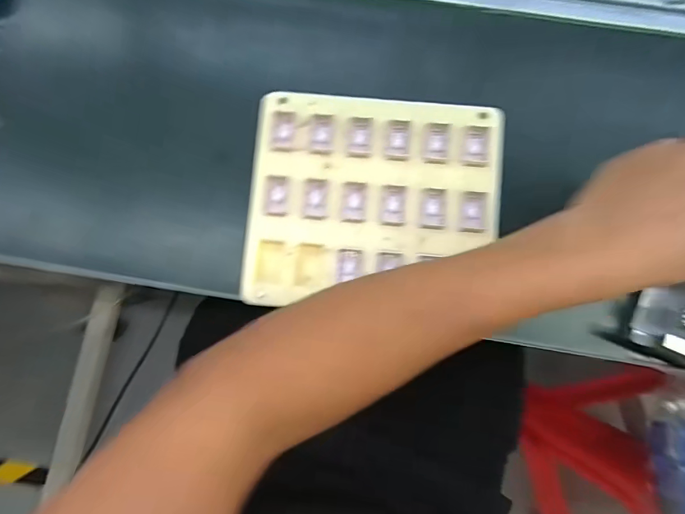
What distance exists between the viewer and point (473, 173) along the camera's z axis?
0.331 m

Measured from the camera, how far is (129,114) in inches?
16.34

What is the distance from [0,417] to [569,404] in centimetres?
145.2

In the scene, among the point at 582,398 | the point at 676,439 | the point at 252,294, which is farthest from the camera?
the point at 582,398

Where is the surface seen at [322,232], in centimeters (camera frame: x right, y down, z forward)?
(-1.6, -2.0, 33.0)

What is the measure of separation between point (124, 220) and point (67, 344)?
0.973 m

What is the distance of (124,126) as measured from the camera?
416mm

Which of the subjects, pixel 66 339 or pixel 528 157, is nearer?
pixel 528 157

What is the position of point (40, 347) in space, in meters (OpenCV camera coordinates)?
(-0.872, 0.259, 1.172)

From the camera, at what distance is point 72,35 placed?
393 mm

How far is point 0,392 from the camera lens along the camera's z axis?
3.737ft

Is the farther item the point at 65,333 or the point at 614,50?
the point at 65,333

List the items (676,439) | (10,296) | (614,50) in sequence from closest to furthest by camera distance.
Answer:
1. (614,50)
2. (676,439)
3. (10,296)

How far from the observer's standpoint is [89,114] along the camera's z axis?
15.72 inches

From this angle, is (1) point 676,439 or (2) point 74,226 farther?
(1) point 676,439

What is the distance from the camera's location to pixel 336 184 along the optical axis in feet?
1.088

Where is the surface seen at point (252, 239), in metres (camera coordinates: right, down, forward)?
(-0.073, -0.014, 0.329)

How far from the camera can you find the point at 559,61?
0.388 m

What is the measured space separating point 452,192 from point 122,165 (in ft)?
1.102

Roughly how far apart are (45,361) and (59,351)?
0.050 metres

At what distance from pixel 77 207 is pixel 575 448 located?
2.942 ft

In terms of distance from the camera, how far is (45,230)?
39.1cm

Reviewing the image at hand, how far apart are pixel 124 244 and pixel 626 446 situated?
0.801 meters
